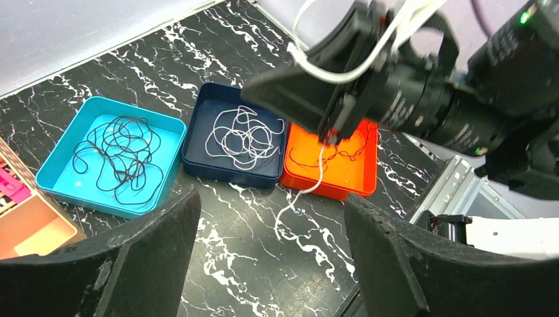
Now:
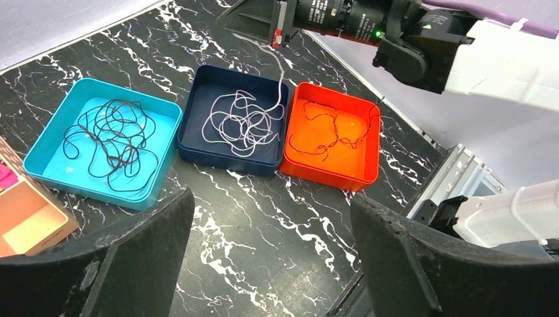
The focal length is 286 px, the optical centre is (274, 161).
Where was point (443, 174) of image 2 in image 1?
[441, 184]
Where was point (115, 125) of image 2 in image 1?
[122, 141]
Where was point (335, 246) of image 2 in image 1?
[335, 256]
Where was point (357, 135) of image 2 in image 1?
[356, 147]
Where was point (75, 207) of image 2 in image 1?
[83, 220]
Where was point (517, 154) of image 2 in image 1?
hidden
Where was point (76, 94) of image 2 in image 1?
[86, 112]
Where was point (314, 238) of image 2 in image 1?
[314, 249]
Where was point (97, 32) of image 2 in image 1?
[106, 53]
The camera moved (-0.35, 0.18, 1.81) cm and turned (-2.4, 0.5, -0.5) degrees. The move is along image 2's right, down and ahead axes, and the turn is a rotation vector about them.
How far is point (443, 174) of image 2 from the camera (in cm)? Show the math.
Same point in image 1: (441, 184)
Lens distortion: small
Corrected for the turn = (441, 184) rotated by (2.4, -0.5, 0.5) degrees = (437, 173)
Parallax in x = 437 - 443 = -6 px, too small to triangulate
Depth ≈ 64.1 cm
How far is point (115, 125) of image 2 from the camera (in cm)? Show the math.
Same point in image 1: (122, 141)
Lens distortion: small
Corrected for the turn = (122, 141) rotated by (2.4, -0.5, 0.5) degrees = (118, 127)
Parallax in x = 118 - 115 = 3 px, too small to triangulate
Depth ≈ 51.3 cm
